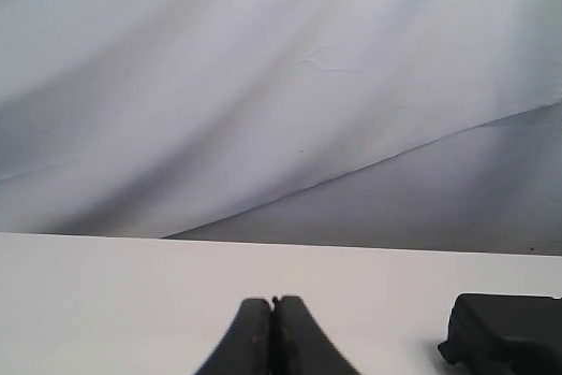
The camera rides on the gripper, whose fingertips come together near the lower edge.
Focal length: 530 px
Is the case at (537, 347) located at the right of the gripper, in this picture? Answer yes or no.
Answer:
Yes.
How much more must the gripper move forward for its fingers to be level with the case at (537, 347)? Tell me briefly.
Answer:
27.2 cm along the approach axis.
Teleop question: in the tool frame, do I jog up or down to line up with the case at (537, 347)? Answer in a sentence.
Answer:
The gripper should go down.
